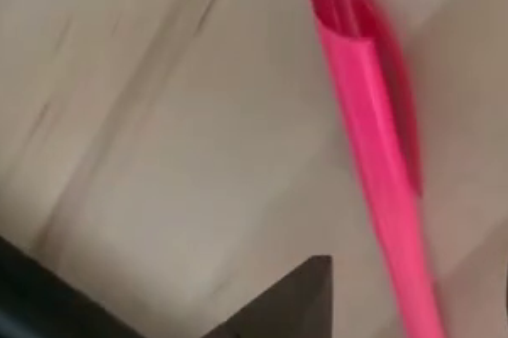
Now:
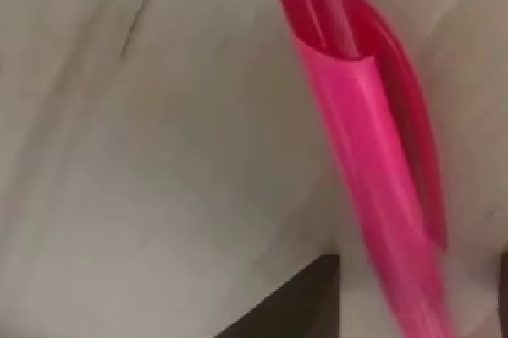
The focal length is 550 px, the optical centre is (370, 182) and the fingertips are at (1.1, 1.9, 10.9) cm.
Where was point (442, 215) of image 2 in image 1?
[421, 169]
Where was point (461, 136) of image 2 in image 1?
[443, 104]
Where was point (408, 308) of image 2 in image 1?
[393, 251]
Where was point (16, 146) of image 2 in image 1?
[115, 94]
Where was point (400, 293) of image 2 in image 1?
[387, 238]
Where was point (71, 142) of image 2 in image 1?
[154, 96]
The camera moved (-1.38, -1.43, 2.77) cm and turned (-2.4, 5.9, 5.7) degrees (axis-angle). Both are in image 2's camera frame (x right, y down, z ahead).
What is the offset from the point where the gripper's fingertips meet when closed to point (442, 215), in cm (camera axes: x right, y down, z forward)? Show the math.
Same point in image 1: (421, 169)
Lens distortion: small
With the camera's turn undone = (421, 169) rotated by (2.4, -5.9, -5.7) degrees = (362, 144)
Shift in x = 362 - 442 = -80 px
Pixels from centre = 362 - 370 = -8 px
Depth = (focal length × move right - pixels from centre × move ahead) / shift = (550 × (-1.38) - (-8) × 2.77) / (-80) = (-759 - (-22.16)) / (-80) = -736.84 / (-80) = 9.2 cm
Right of the camera = (x - centre x) × depth / focal length = (442 - 370) × 9.2 / 550 = 1.2 cm
Down from the camera = (y - centre y) × depth / focal length = (215 - 182) × 9.2 / 550 = 0.6 cm
From the fingertips = (right, down, depth) - fingertips = (1.2, 0.6, 9.2) - (1.1, 1.9, 10.9) = (0.1, -1.3, -1.7) cm
Is that point where the fingertips would close? no
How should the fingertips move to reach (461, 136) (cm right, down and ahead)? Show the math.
Same point in image 1: (443, 104)
Lens distortion: small
With the camera's turn undone = (443, 104) rotated by (2.4, -5.9, -5.7) degrees = (377, 77)
Shift in x = 377 - 461 = -84 px
Pixels from centre = 377 - 370 = 7 px
Depth = (focal length × move right - pixels from centre × move ahead) / shift = (550 × (-1.38) - 7 × 2.77) / (-84) = (-759 - 19.39) / (-84) = -778.39 / (-84) = 9.3 cm
Right of the camera = (x - centre x) × depth / focal length = (461 - 370) × 9.3 / 550 = 1.5 cm
Down from the camera = (y - centre y) × depth / focal length = (136 - 182) × 9.3 / 550 = -0.8 cm
From the fingertips = (right, down, depth) - fingertips = (1.5, -0.8, 9.3) - (1.1, 1.9, 10.9) = (0.4, -2.7, -1.6) cm
Is that point where the fingertips would close? no
